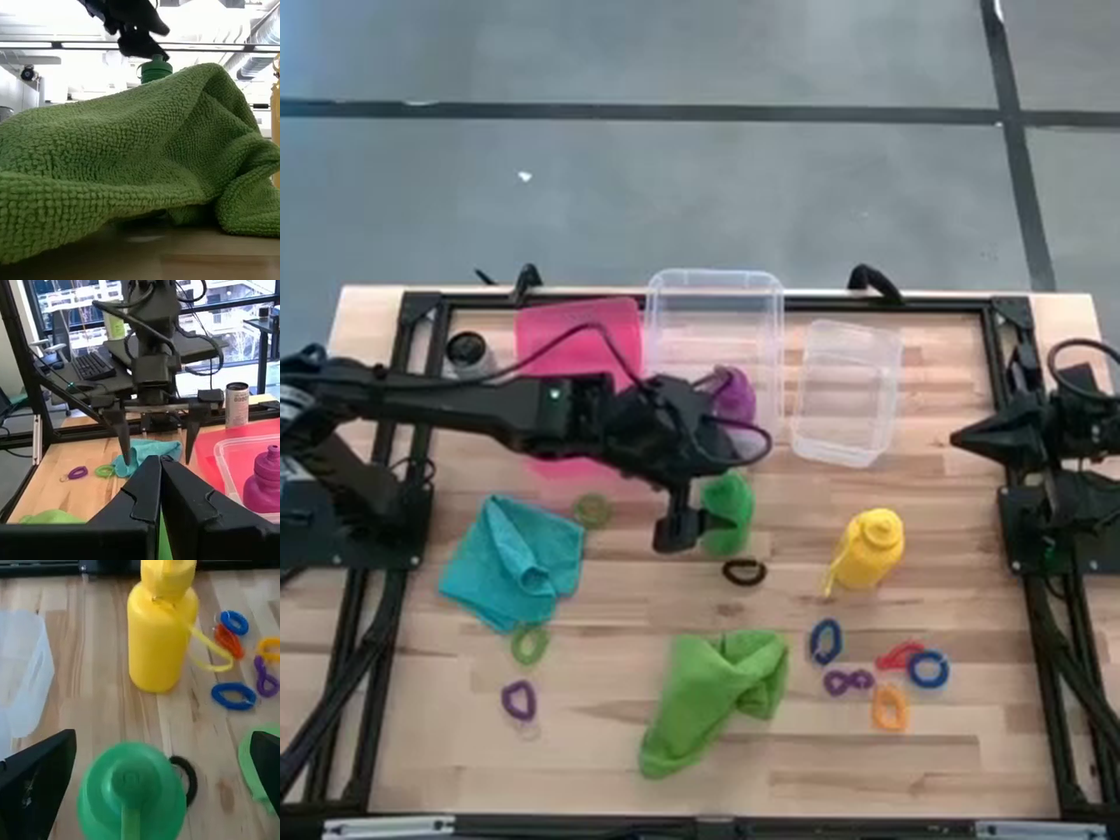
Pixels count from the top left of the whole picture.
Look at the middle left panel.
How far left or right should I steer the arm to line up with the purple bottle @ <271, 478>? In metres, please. Right by 0.156 metres.
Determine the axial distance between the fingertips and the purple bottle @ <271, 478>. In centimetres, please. 19.2 centimetres.
